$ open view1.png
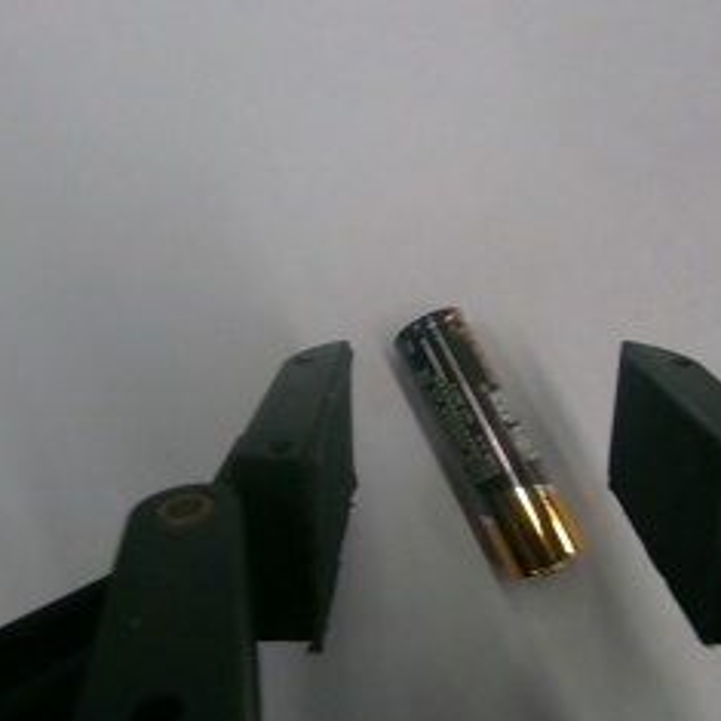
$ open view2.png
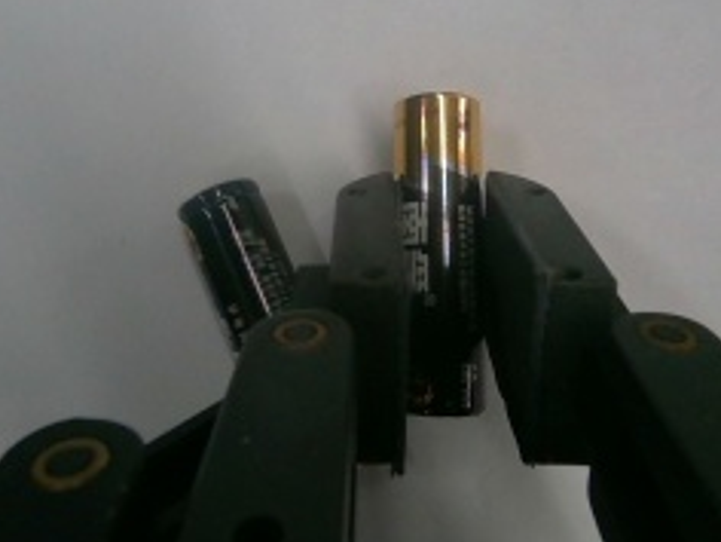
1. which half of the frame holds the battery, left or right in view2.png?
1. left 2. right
1. left
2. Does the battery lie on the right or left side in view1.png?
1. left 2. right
2. right
